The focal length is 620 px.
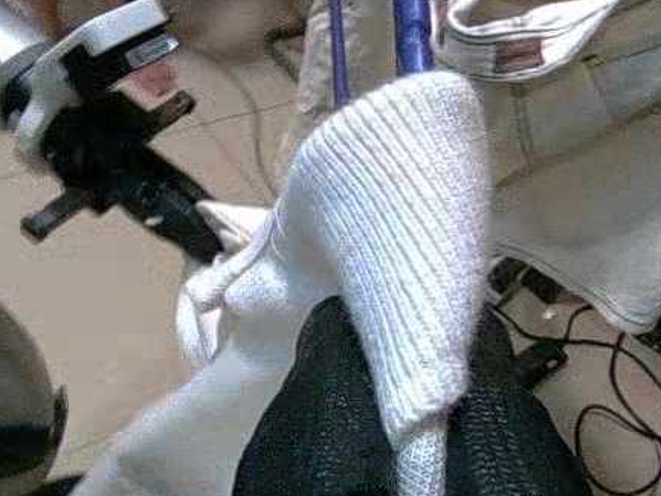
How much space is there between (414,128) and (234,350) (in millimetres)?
73

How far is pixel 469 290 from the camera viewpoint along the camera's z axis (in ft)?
0.213

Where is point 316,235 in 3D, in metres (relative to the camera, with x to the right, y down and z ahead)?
(-0.002, -0.001, 0.075)

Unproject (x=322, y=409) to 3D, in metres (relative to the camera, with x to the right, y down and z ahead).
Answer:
(-0.001, 0.017, 0.062)

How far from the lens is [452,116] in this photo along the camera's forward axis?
0.228ft

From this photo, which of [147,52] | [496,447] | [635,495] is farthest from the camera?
[635,495]

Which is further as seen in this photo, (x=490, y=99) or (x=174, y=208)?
(x=490, y=99)

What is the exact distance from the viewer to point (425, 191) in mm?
66

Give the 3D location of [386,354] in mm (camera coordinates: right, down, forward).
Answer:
(6, 11, 64)

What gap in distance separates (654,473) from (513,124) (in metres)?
0.773

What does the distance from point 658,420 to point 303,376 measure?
1.205 meters

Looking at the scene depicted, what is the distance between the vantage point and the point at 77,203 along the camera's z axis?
0.336 metres

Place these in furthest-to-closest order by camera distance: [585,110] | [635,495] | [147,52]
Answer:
[635,495]
[585,110]
[147,52]

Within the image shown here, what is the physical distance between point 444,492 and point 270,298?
5.7cm

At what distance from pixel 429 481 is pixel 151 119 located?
30.9cm

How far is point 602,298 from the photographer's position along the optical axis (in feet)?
1.993

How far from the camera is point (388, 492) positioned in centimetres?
6.0

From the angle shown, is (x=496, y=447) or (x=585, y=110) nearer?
(x=496, y=447)

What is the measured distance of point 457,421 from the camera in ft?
0.207

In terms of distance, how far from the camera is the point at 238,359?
0.125 m

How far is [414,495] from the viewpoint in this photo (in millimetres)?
62

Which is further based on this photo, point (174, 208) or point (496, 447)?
point (174, 208)

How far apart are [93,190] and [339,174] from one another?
0.297m
